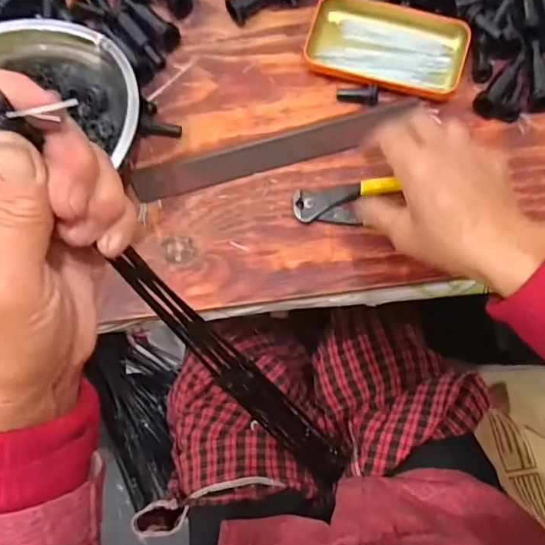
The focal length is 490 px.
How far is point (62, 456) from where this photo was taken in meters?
0.25

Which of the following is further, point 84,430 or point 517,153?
point 517,153

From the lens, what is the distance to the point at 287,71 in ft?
1.68

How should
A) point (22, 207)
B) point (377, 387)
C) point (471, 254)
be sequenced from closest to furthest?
point (22, 207)
point (471, 254)
point (377, 387)

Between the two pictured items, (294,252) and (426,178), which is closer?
(426,178)

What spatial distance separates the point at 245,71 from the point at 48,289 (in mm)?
379

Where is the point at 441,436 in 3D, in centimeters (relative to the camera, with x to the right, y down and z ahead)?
(19.5, 18.9, 53.3)

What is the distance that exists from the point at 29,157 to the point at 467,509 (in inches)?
18.94

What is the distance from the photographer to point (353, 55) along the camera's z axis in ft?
1.68

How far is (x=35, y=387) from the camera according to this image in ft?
0.73

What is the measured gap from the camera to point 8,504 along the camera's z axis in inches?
9.47

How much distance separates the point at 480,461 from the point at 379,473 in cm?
15.3

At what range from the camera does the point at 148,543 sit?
1117 millimetres

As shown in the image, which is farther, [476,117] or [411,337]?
[411,337]

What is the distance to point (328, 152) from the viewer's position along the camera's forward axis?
0.47 m

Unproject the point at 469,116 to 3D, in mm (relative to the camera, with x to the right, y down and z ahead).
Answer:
(187, -144, 475)

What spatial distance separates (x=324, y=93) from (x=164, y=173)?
6.71 inches

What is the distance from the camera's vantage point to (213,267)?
45.9 cm

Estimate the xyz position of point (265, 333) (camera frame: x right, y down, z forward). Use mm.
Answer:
(-8, 90, 699)

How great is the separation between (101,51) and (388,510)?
48.1 cm

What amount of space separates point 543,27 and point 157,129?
37.5 cm

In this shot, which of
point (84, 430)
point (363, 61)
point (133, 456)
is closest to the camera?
point (84, 430)

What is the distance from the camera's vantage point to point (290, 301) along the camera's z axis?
18.12 inches
